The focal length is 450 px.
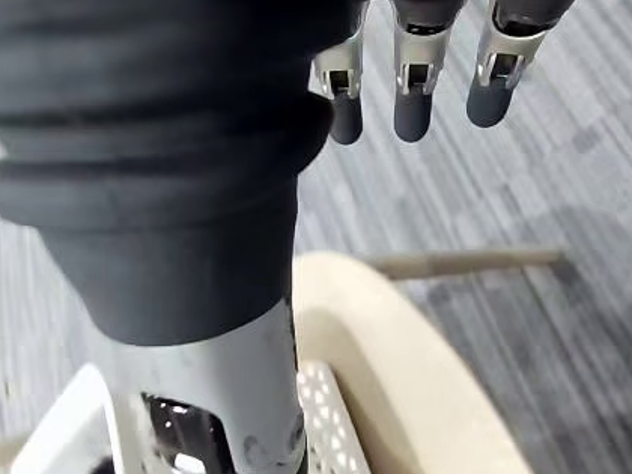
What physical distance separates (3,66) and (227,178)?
0.02 metres

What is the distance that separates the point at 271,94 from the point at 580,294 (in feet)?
2.00

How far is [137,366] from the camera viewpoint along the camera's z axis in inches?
2.57

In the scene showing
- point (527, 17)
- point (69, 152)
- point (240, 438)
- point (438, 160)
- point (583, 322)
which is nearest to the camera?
point (69, 152)

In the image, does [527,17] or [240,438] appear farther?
[527,17]

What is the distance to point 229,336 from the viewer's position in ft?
0.21

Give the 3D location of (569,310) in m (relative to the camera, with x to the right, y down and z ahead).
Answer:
(0.329, 0.096, 0.557)

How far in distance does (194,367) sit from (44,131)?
0.113 feet

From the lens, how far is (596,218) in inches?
21.21

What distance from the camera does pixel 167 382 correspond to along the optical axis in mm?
66

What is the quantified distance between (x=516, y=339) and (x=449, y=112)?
36.9cm

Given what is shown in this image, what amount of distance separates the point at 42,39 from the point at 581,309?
629 mm

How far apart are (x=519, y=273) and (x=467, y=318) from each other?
11.0 cm

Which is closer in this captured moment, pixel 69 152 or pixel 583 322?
pixel 69 152

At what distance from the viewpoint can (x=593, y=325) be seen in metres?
0.54

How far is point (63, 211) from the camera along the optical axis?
0.06 m

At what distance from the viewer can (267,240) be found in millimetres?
62

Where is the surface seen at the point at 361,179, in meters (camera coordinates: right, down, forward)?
(0.087, -0.108, 0.848)

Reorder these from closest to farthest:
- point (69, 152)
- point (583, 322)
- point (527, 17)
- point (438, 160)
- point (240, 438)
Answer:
point (69, 152) → point (240, 438) → point (527, 17) → point (583, 322) → point (438, 160)

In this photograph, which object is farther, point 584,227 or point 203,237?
point 584,227

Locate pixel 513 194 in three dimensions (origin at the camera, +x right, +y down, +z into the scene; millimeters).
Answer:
(283, -61, 624)

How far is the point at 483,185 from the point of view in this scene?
660 mm

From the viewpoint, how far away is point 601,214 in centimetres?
53.5
